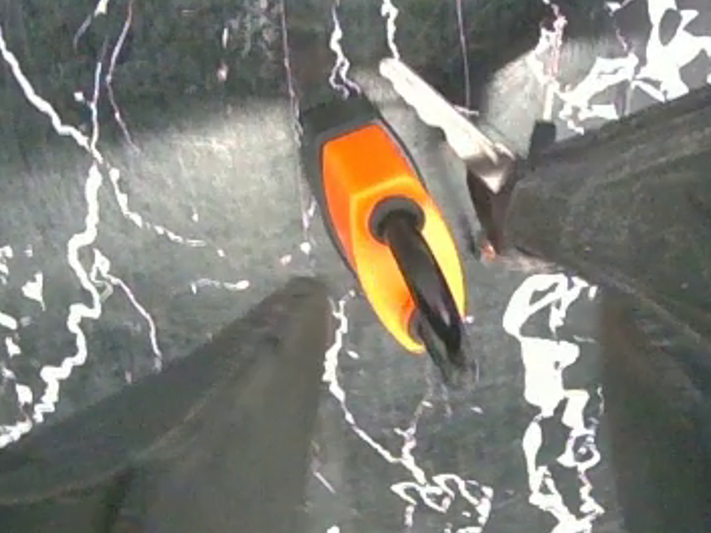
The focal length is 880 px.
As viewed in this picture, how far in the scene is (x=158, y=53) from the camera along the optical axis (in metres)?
0.185

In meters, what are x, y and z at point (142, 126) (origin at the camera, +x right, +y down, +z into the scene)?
(-0.045, -0.030, 0.193)

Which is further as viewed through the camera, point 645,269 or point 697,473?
point 645,269

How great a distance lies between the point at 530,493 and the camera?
0.284m

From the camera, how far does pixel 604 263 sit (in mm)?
147

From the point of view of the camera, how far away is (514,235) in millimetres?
157

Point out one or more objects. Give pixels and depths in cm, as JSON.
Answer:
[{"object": "padlock", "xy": [380, 206], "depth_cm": 16.6}]

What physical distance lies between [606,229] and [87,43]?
4.34 inches

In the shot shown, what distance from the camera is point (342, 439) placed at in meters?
0.253

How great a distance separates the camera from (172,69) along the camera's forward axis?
0.188 meters

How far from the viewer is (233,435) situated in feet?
0.294

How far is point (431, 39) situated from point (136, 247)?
0.270 ft

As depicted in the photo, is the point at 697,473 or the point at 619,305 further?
the point at 619,305

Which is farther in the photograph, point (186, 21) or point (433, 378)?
point (433, 378)

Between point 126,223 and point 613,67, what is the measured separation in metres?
0.122

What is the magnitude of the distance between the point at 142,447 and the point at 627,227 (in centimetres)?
9.1

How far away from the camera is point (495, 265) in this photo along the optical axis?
234 millimetres

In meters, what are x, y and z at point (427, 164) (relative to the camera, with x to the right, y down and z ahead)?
(0.018, -0.025, 0.213)
